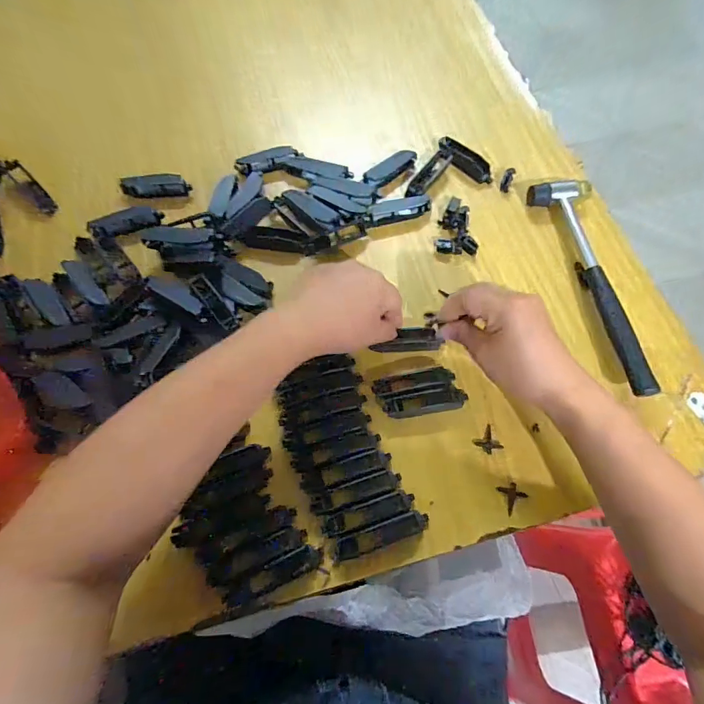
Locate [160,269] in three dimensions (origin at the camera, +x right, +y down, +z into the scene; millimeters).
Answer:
(-191, -83, 425)

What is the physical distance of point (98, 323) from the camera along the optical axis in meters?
0.39

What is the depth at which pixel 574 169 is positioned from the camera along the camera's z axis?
491 mm

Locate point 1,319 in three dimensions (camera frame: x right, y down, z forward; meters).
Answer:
(-0.321, -0.030, 0.392)

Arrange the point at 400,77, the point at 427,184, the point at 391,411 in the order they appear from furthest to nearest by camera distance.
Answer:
the point at 400,77, the point at 427,184, the point at 391,411

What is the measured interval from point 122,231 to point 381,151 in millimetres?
298

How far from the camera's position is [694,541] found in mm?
264

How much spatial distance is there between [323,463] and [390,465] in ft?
0.18

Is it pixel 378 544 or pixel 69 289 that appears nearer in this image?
pixel 378 544

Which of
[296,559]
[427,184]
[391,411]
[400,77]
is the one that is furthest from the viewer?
[400,77]

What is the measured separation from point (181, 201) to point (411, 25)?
0.41m

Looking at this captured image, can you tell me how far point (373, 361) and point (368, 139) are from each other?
28.4 centimetres

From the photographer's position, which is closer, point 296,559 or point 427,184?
point 296,559

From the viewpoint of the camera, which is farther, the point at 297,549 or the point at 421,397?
the point at 421,397

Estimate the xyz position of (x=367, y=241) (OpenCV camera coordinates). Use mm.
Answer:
(16, -117, 452)

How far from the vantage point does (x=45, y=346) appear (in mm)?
375

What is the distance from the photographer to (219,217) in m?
0.43

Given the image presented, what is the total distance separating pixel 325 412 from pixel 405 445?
0.07 meters

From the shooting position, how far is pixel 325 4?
2.032 feet

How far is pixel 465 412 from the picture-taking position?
376mm

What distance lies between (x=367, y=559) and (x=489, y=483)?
0.383ft

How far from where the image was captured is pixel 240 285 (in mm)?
409

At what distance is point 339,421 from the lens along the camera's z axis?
0.37m
